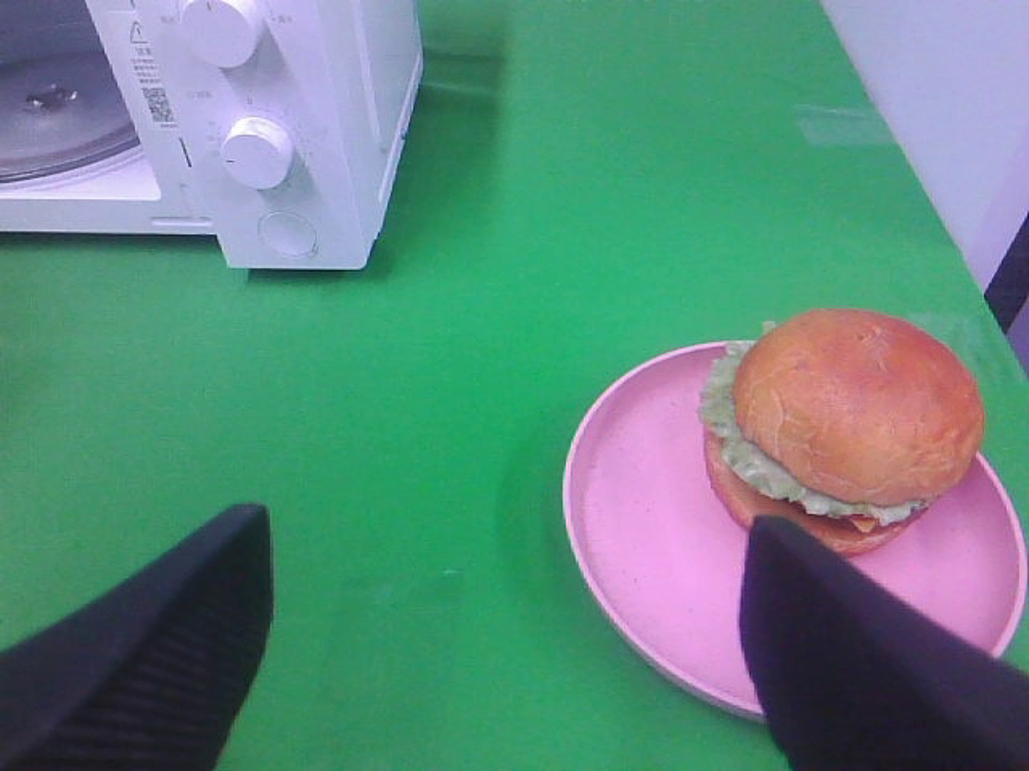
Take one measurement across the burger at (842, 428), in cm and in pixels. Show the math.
True span ≈ 10.8 cm
Opposite edges: (703, 391), (970, 463)
Span in the image = √((970 - 703)² + (463 - 391)²) = 277 px
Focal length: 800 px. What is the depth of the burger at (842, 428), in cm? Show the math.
Depth = focal length × true span / span in the image = 800 × 10.8 / 277 = 31.2 cm
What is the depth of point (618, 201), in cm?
57.1
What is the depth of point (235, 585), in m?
0.10
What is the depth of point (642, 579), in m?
0.36
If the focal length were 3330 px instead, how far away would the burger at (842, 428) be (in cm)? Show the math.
Depth = focal length × true span / span in the image = 3330 × 10.8 / 277 = 129.8 cm
